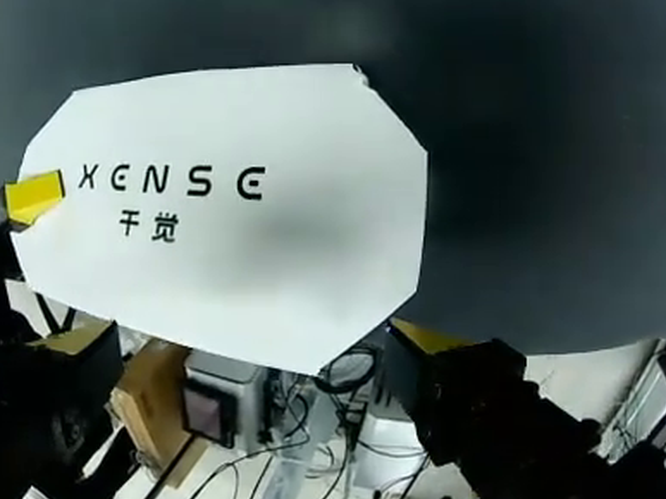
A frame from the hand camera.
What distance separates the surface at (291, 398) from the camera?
1146 mm
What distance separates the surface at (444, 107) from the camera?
186 mm
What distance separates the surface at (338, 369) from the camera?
1123 mm
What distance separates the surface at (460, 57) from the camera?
173 mm
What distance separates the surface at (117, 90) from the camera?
179 mm
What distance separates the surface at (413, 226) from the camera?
154 mm
